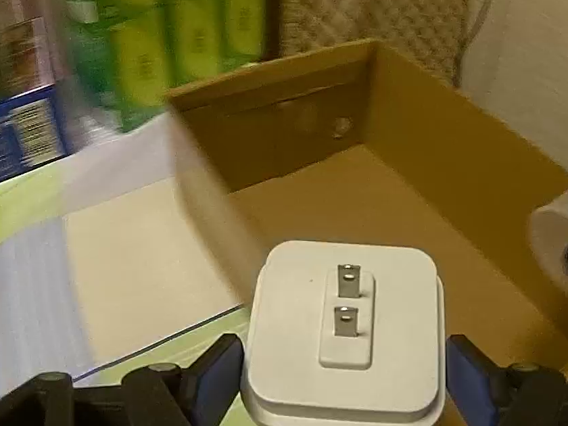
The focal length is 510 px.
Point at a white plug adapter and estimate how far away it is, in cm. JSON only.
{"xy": [345, 338], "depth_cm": 14.1}
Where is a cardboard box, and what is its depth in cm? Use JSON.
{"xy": [345, 143], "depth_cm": 52.9}
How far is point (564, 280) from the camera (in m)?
0.216
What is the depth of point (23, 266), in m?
0.389
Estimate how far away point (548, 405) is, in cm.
8.3
